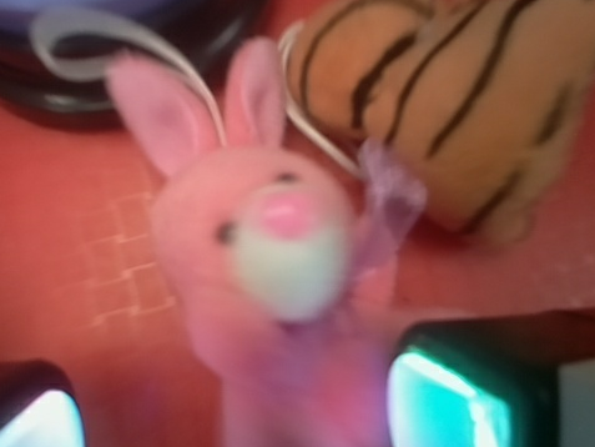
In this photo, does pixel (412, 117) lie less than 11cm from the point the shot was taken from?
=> Yes
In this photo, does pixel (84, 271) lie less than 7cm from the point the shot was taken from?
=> No
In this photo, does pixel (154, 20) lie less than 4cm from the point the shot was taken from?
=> No
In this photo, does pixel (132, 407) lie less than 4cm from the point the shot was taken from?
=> No
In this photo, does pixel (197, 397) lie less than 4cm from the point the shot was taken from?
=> No
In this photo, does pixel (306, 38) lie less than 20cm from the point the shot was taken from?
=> Yes
